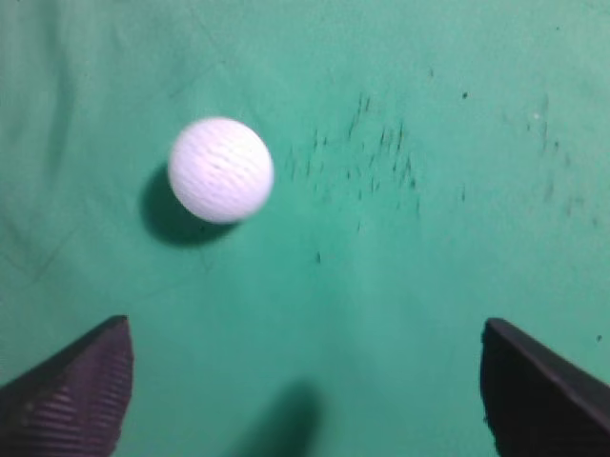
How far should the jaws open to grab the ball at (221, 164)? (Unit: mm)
40 millimetres
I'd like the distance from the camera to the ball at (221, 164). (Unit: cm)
17.0 centimetres
